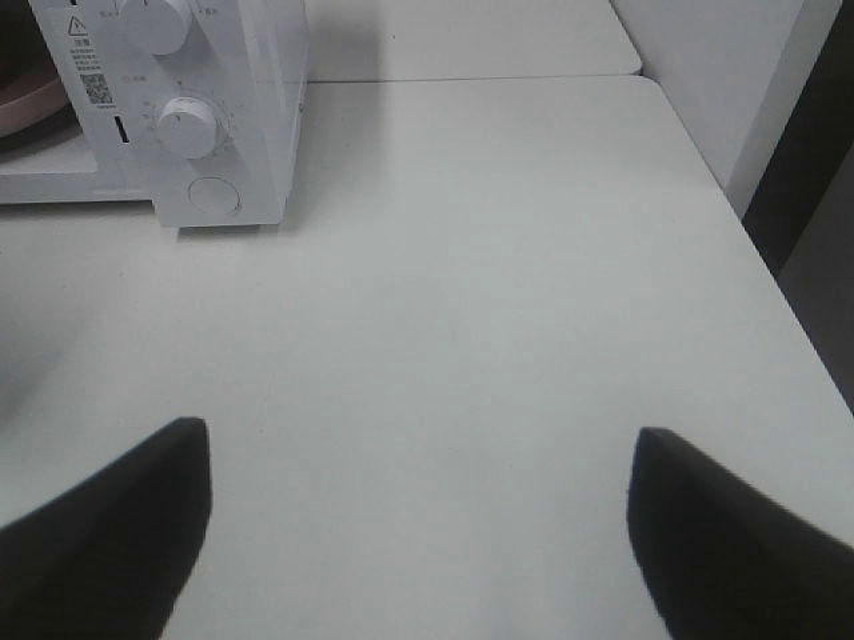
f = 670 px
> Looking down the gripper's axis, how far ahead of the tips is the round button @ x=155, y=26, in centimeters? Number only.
31.4
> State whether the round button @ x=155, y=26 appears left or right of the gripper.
left
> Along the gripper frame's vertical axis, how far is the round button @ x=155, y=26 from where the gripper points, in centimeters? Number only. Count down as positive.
-7.9
